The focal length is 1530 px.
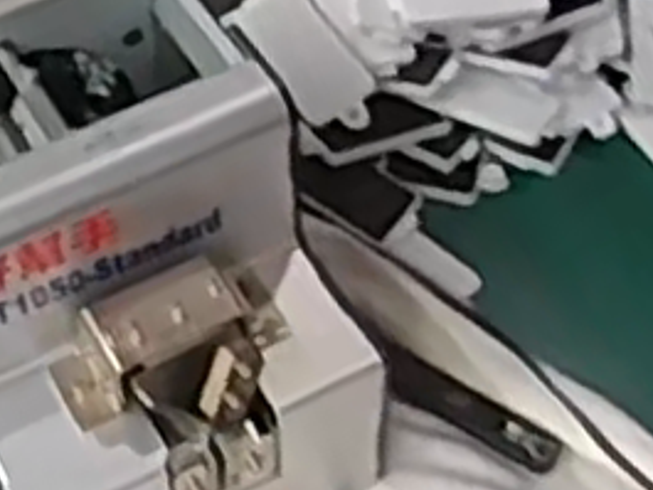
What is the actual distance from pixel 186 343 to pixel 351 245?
13.6 centimetres

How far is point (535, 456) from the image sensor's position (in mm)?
541

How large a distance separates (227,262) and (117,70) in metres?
0.084

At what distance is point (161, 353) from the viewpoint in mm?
456

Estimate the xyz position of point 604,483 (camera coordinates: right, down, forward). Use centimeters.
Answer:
(9.5, 8.2, 53.1)

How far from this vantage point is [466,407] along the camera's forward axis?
1.806ft

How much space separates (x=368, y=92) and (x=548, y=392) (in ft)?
0.470

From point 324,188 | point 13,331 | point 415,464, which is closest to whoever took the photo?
point 13,331

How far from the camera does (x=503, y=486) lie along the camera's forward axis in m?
0.532

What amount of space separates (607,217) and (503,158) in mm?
49

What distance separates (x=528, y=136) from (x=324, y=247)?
100 millimetres

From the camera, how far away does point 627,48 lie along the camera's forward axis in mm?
648

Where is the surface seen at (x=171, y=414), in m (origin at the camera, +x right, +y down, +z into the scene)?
(-0.047, 0.052, 0.463)

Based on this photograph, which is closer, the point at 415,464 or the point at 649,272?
the point at 415,464

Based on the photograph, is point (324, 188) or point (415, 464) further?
point (324, 188)

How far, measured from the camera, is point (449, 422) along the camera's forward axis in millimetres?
549

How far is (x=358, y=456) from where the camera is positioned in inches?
21.01

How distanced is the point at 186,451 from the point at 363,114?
196 millimetres

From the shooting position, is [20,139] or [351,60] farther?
[351,60]

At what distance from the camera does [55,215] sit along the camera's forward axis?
44.0 centimetres

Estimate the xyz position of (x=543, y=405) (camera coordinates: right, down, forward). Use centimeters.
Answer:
(7.7, 5.7, 54.7)

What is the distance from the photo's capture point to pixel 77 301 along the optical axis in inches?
18.39

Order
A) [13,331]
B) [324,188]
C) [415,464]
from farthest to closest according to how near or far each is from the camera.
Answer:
[324,188] > [415,464] > [13,331]
